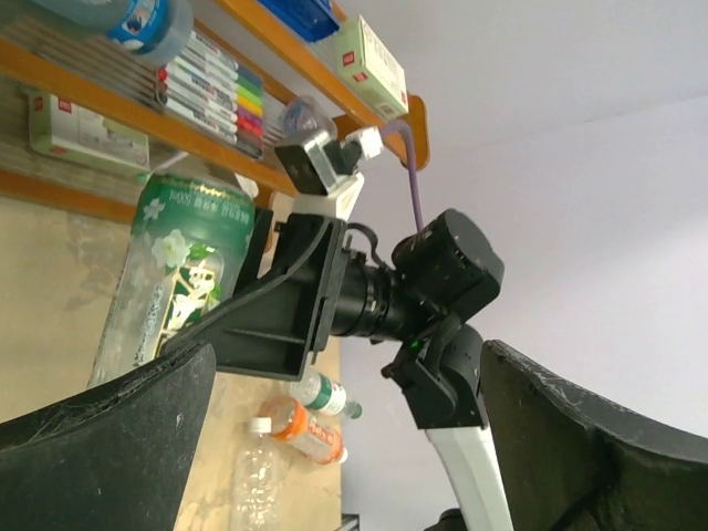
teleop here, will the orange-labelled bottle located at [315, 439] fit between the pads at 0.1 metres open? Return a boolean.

true

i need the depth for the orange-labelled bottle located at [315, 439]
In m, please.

approximately 0.772 metres

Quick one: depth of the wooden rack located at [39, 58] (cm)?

approximately 33.7 centimetres

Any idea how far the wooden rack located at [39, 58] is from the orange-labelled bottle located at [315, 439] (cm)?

approximately 62.7 centimetres

